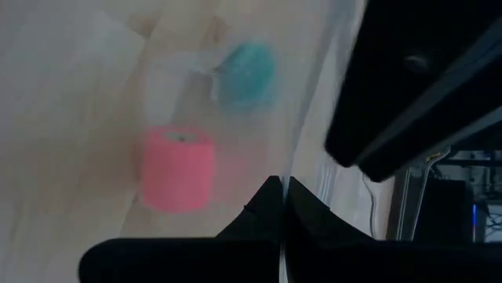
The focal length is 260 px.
Hey, can you tell me if the pink roll seen at (178, 171) is narrower than 0.1 m? (Y/N)
Y

So if the pink roll seen at (178, 171) were to go to where the small teal roll seen at (246, 70) is, what's that move in the camera's left/right, up/down and forward/back? Measure in meters. Positive means left and down and forward.
(-0.06, -0.11, 0.05)

